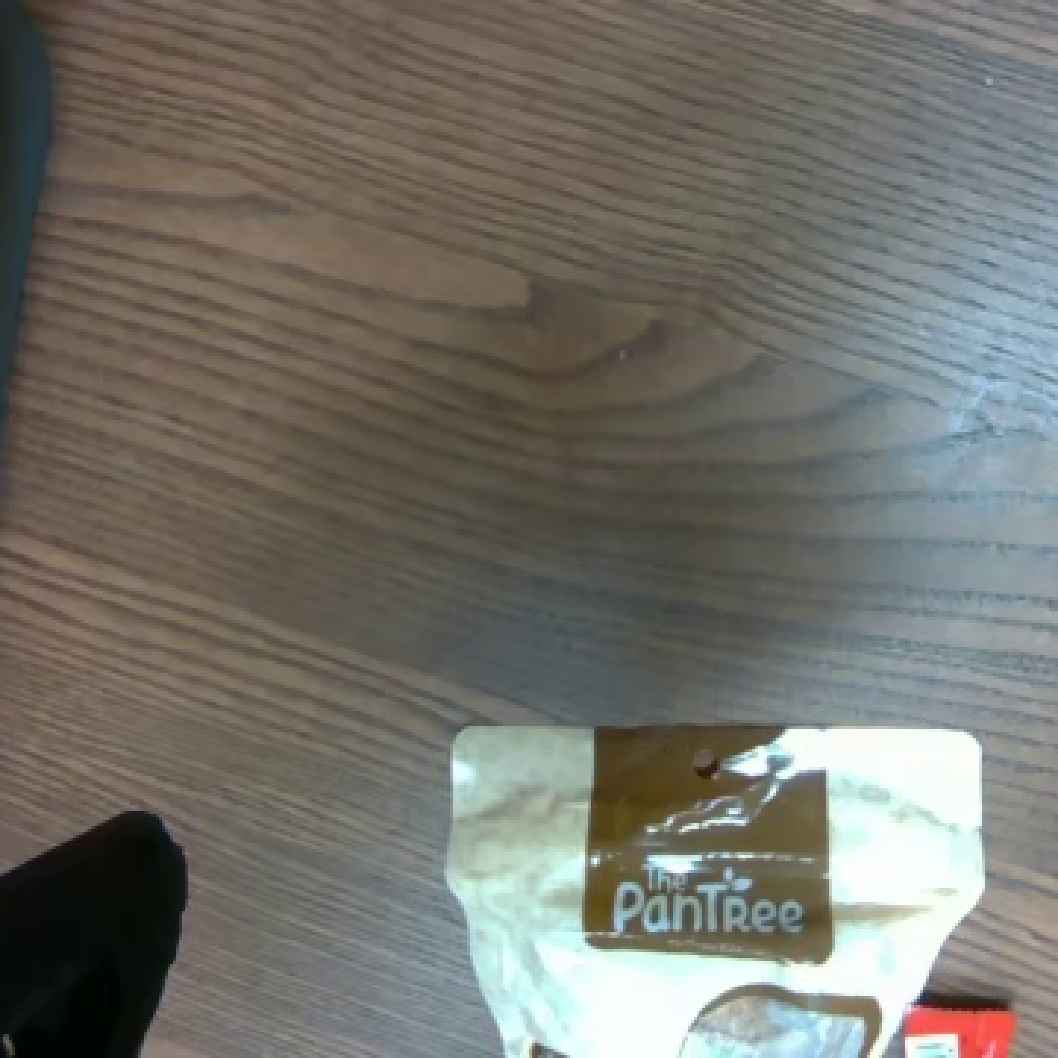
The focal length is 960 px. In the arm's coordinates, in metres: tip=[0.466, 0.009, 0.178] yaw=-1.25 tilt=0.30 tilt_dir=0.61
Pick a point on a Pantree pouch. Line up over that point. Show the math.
Pantree pouch: at (715, 877)
Spot straight below the gripper: (724, 544)
Gap right in the picture ≈ 0.000 m
Gap up in the picture ≈ -0.093 m
Picture right, in the arm's axes = (cos(yaw), sin(yaw)) = (cos(-1.25), sin(-1.25)) = (0.315, -0.949)
Picture up, in the arm's axes = (-sin(yaw), cos(yaw)) = (0.949, 0.315)
Move = gap right × picture right + gap up × picture up = 0.000 × (0.315, -0.949) + (-0.093) × (0.949, 0.315) = (-0.088, -0.029) m
Goal = tip + move = (0.466, 0.009) + (-0.088, -0.029) = (0.378, -0.020) m
Length of the move = √((-0.088)² + (-0.029)²) = 0.093 m
Lined up already (within 0.02 m)? 0.093 ≥ 0.02, so no
